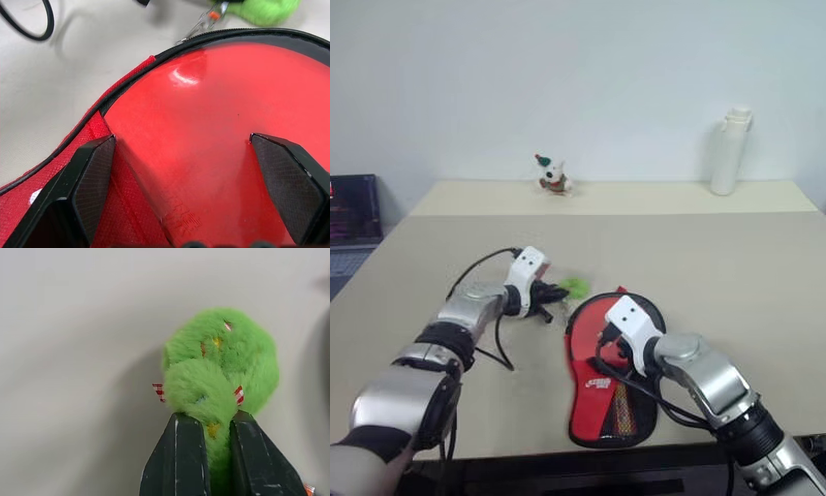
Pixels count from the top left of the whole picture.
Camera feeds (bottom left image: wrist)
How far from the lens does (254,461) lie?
6.7 centimetres

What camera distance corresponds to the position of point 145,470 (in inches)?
2.80

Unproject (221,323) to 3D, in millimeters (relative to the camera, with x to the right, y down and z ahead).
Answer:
(20, -17, 106)

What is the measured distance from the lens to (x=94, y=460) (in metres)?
0.108

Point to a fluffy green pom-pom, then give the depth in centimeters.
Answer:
(222, 363), 10.0 centimeters

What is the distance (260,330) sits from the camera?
0.363 feet

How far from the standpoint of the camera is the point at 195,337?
0.340ft

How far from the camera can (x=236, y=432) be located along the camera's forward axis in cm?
7.5

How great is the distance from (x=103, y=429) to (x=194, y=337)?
0.159ft

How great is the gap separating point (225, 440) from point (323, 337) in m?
0.097

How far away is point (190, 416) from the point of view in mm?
82

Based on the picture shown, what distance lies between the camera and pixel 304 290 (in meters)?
0.153

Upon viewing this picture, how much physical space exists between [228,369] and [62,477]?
0.229ft

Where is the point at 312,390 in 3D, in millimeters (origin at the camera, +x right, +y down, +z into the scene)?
(67, 8, 130)

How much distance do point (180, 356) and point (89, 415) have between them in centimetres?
4.3
